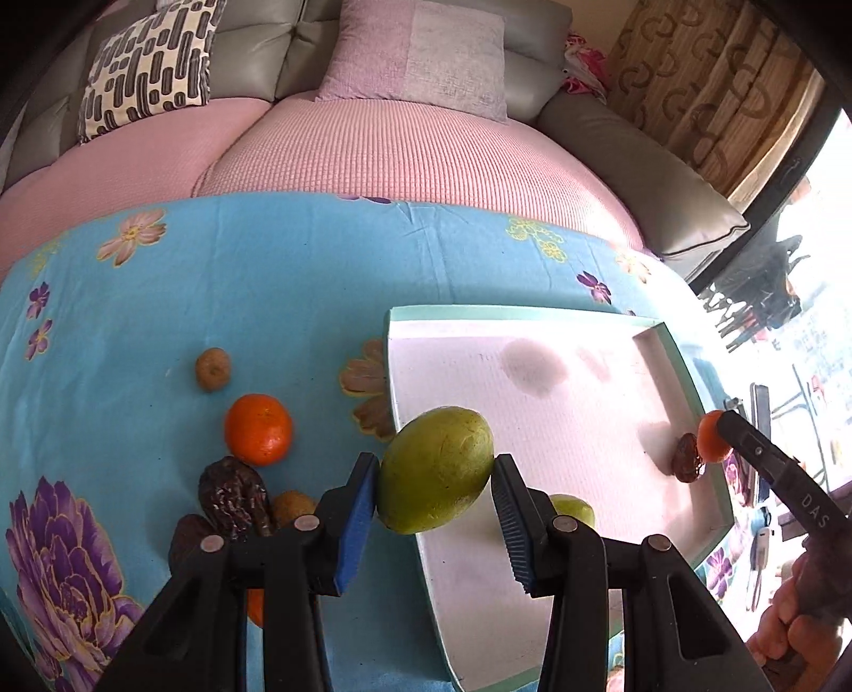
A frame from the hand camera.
Question: Which side should I shove the brown nut-like ball from, left or right, so it slides out of the frame across the more distant side edge?
[1] left [2] right
Answer: [1] left

Question: Of the left or right border of the picture, which does the brown nut-like ball sit away from?
[1] right [2] left
Answer: [1] right

